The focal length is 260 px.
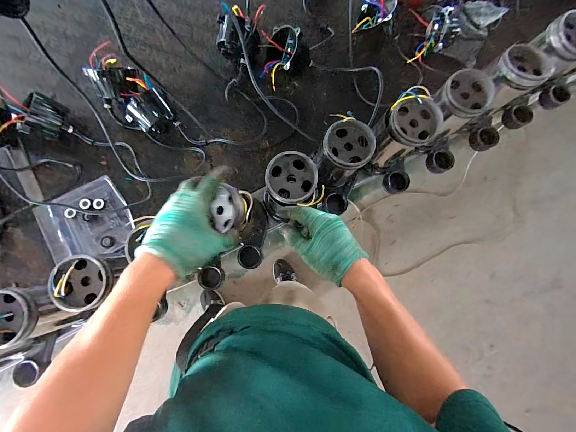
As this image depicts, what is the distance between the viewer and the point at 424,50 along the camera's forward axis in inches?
24.80

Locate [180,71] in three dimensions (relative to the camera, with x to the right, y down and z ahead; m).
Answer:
(-0.276, -0.371, 0.673)

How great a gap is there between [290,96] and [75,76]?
1.773 ft

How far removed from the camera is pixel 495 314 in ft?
4.532

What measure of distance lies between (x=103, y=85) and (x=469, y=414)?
33.02 inches

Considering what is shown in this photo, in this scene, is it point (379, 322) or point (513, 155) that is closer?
point (379, 322)

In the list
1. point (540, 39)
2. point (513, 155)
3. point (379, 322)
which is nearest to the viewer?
point (379, 322)

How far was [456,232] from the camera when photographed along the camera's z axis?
1.334m

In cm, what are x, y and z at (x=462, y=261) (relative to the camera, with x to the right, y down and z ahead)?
(90.6, 23.6, 136.1)

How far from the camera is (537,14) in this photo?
29.85 inches

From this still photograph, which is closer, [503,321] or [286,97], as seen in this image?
[286,97]

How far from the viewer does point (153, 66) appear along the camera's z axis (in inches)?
26.22

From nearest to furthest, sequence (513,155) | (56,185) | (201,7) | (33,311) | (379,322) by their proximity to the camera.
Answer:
(379,322), (33,311), (56,185), (201,7), (513,155)

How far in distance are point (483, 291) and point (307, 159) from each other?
4.622 ft

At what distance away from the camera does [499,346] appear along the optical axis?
1.388 metres

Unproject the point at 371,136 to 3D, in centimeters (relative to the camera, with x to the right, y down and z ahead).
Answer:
(14.8, -14.0, 46.3)

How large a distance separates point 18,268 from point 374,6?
103.9 centimetres

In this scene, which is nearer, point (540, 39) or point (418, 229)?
point (540, 39)

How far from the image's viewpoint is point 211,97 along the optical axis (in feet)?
2.174

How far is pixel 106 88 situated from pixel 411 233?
1.368m

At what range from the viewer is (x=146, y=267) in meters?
0.315

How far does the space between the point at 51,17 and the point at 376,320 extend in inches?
40.19

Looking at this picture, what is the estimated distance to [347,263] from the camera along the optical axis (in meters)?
0.352
